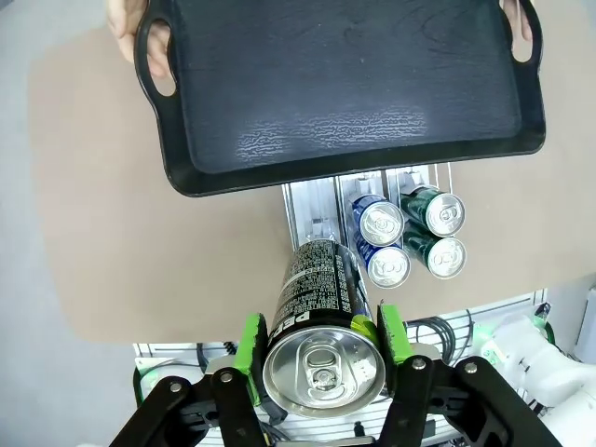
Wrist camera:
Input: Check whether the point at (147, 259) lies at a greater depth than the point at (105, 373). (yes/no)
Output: no
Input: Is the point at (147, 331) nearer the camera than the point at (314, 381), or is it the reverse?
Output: the point at (314, 381)
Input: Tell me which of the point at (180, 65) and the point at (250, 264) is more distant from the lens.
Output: the point at (250, 264)
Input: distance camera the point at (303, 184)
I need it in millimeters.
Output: roughly 500mm
